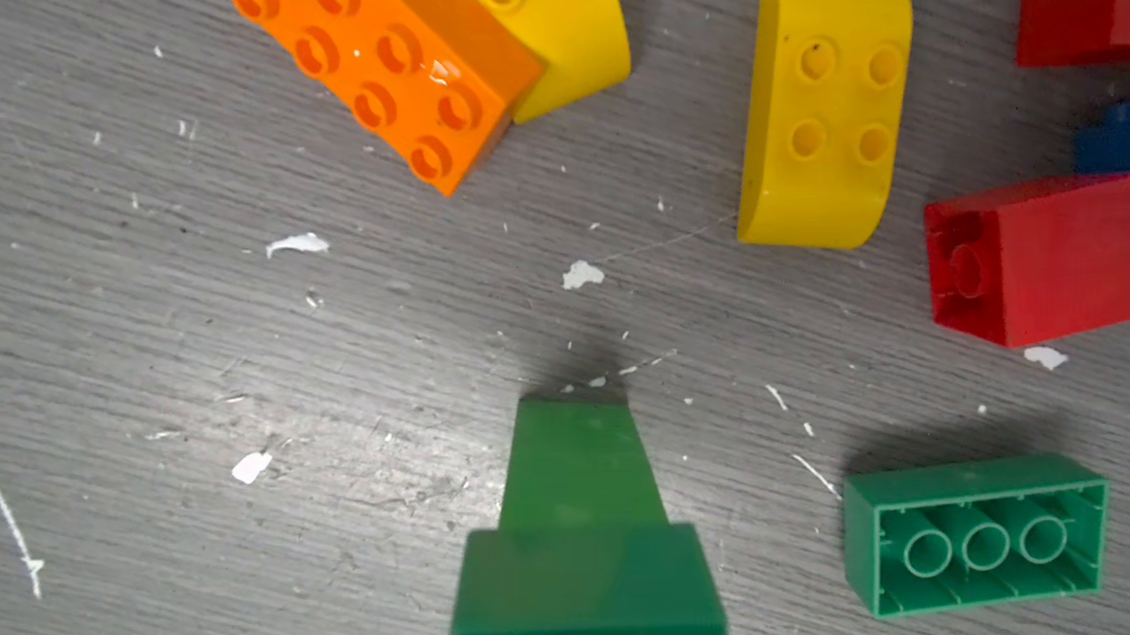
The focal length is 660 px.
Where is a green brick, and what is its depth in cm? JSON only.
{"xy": [980, 532], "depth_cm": 18.3}
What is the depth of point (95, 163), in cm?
16.7
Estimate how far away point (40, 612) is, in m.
0.191
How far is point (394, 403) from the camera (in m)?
0.184
